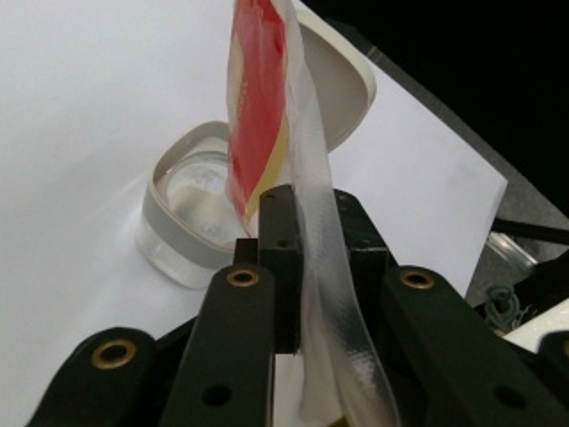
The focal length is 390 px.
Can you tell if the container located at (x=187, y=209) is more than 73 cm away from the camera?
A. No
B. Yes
A
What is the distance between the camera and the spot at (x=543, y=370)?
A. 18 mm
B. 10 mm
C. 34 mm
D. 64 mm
D
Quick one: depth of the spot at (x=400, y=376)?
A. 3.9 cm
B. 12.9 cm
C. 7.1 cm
C
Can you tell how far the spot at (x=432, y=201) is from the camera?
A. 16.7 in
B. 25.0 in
A
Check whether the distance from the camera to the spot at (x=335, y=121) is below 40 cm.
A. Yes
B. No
A
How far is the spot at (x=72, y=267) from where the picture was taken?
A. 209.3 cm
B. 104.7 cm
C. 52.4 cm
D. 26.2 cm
D
